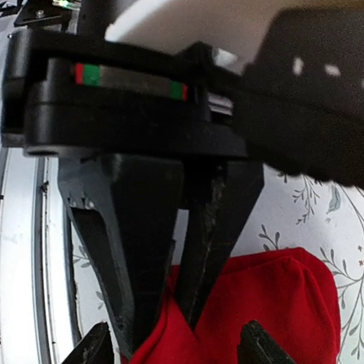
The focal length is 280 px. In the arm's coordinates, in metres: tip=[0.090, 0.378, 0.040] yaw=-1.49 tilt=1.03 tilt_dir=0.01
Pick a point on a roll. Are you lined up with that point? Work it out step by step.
Roll: pixel (277, 300)
Spot straight below the gripper: (169, 339)
Error right in the picture: about 0.053 m
Error up in the picture: about 0.015 m
Picture right, in the arm's axes = (cos(yaw), sin(yaw)) = (cos(-1.49), sin(-1.49)) = (0.081, -0.997)
Picture up, in the arm's axes = (-sin(yaw), cos(yaw)) = (0.997, 0.081)
Move = error right * picture right + error up * picture up = 0.053 * (0.081, -0.997) + 0.015 * (0.997, 0.081) = (0.019, -0.052) m
New position = tip + move = (0.090, 0.378) + (0.019, -0.052) = (0.109, 0.326) m
Length of the move = sqrt(0.019^2 + (-0.052)^2) = 0.055 m
Lined up (within 0.02 m)? 0.055 >= 0.02, so no
